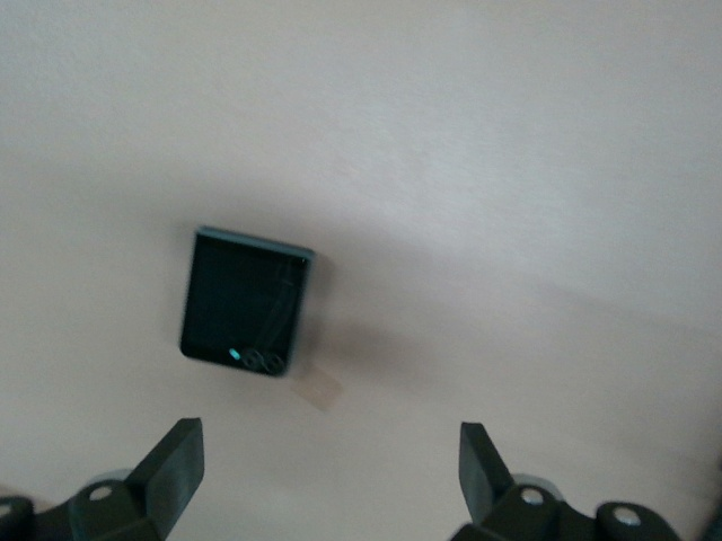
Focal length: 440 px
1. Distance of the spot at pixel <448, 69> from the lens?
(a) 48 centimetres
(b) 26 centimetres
(b)
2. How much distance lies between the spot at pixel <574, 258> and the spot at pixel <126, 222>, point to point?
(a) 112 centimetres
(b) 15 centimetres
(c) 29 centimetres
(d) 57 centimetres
(c)
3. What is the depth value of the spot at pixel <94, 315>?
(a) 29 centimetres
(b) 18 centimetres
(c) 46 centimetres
(a)
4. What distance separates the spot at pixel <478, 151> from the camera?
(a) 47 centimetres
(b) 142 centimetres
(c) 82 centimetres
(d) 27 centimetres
(d)
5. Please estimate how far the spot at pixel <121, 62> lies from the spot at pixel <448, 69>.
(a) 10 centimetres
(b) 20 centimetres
(b)
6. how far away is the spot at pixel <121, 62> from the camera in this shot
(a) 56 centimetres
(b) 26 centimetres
(b)
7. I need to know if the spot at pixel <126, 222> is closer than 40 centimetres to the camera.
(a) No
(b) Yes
(b)
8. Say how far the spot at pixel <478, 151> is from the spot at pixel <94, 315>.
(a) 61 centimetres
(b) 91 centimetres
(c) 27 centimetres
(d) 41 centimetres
(c)
